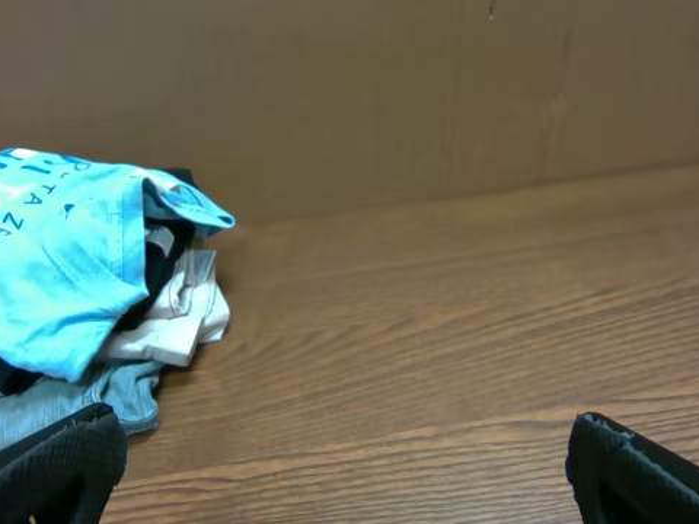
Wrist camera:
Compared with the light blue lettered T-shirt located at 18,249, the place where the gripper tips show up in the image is lower.
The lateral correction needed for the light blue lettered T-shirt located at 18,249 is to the left.
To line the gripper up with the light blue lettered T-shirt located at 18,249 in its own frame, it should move 23.0 centimeters to the left and 6.4 centimeters down.
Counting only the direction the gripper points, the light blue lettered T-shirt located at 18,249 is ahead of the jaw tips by 22.7 centimeters.
